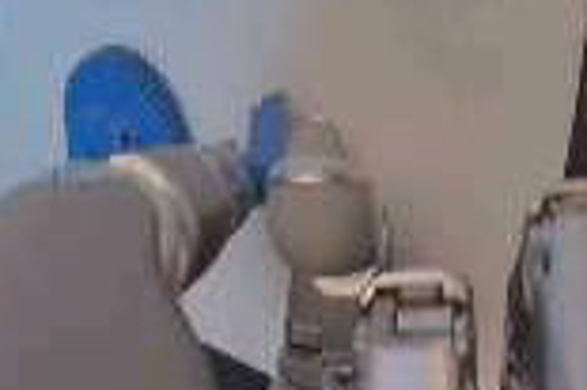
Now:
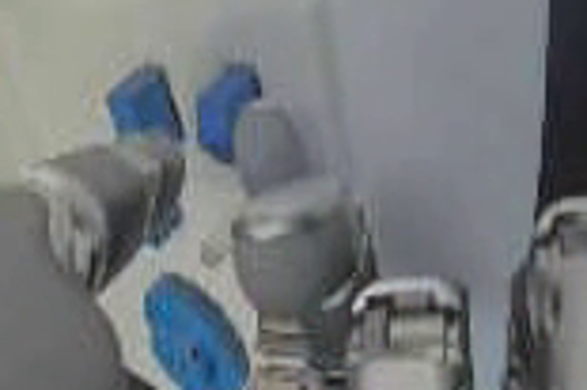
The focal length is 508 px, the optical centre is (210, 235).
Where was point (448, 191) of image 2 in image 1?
out of view
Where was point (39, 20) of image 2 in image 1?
out of view
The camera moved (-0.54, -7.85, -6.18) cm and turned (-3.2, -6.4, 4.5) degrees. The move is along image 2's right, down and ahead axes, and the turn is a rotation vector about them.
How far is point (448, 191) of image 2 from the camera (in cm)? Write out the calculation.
In image 1: out of view, so can't triangulate
Estimated depth ≈ 12.4 cm
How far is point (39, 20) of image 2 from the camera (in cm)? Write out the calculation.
In image 1: out of view, so can't triangulate
Estimated depth ≈ 20.1 cm
